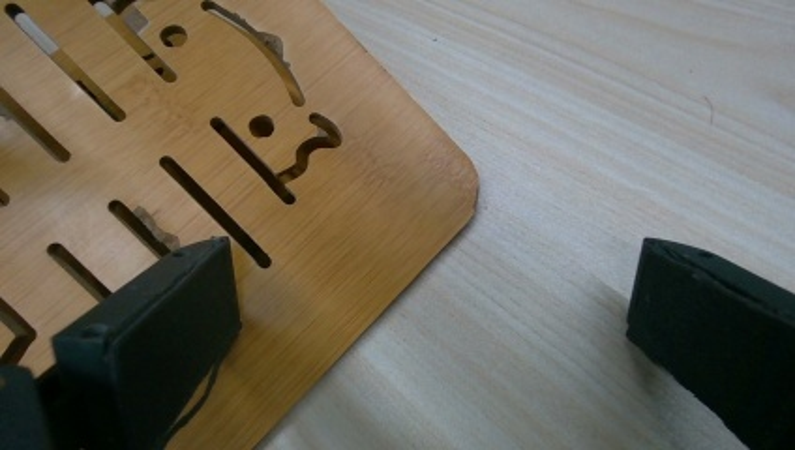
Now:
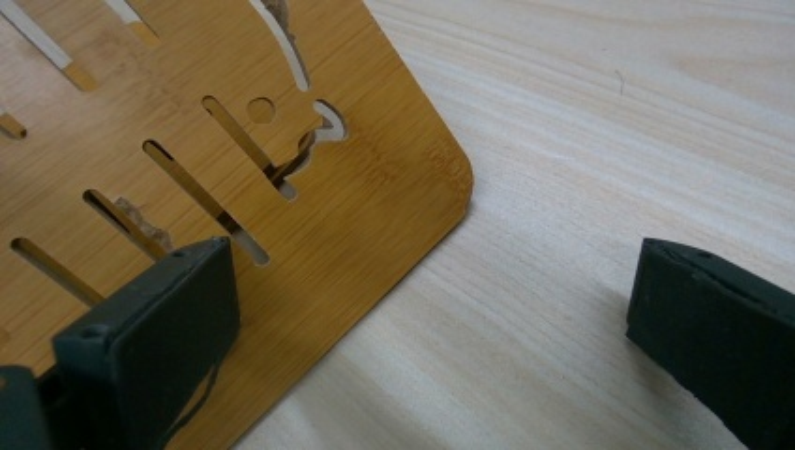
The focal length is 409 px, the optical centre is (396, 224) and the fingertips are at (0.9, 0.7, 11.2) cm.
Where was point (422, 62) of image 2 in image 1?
[485, 64]
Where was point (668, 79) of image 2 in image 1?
[764, 112]
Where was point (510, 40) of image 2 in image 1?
[585, 50]
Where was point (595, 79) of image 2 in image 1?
[681, 105]
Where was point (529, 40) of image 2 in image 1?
[606, 52]
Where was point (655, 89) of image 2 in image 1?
[749, 122]
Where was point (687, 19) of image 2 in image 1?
[786, 45]
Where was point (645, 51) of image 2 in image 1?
[738, 78]
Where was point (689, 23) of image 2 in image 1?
[788, 50]
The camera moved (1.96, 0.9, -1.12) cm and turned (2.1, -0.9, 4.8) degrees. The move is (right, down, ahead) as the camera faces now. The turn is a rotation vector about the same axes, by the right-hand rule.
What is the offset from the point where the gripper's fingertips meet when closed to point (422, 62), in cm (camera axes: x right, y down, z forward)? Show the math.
Match in image 1: (485, 64)
Lens distortion: small
Without the rotation = (485, 64) rotated by (-2.1, 0.9, -4.8) degrees = (478, 74)
Disparity in x = 478 − 422 = 56 px
Pixels from centre = 478 − 396 = 82 px
Depth = (focal length × move right − pixels from centre × move ahead) ÷ disparity = (409 × 1.96 − 82 × (-1.12)) ÷ 56 = (801.64 − (-91.84)) ÷ 56 = 893.48 ÷ 56 = 16.0 cm
Right of the camera = (x − centre x) × depth ÷ focal length = (422 − 396) × 16.0 ÷ 409 = 1.0 cm
Down from the camera = (y − centre y) × depth ÷ focal length = (62 − 224) × 16.0 ÷ 409 = -6.3 cm
Offset = (right, down, depth) − fingertips = (1.0, -6.3, 16.0) − (0.9, 0.7, 11.2) = (0.1, -7.0, 4.8) cm
Between the fingers? no
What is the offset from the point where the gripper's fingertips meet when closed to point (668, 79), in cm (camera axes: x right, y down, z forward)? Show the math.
Match in image 1: (764, 112)
Lens distortion: small
Without the rotation = (764, 112) rotated by (-2.1, 0.9, -4.8) degrees = (762, 96)
Disparity in x = 762 − 668 = 94 px
Pixels from centre = 762 − 396 = 366 px
Depth = (focal length × move right − pixels from centre × move ahead) ÷ disparity = (409 × 1.96 − 366 × (-1.12)) ÷ 94 = (801.64 − (-409.92)) ÷ 94 = 1211.56 ÷ 94 = 12.9 cm
Right of the camera = (x − centre x) × depth ÷ focal length = (668 − 396) × 12.9 ÷ 409 = 8.6 cm
Down from the camera = (y − centre y) × depth ÷ focal length = (79 − 224) × 12.9 ÷ 409 = -4.6 cm
Offset = (right, down, depth) − fingertips = (8.6, -4.6, 12.9) − (0.9, 0.7, 11.2) = (7.7, -5.3, 1.7) cm
Between the fingers? no
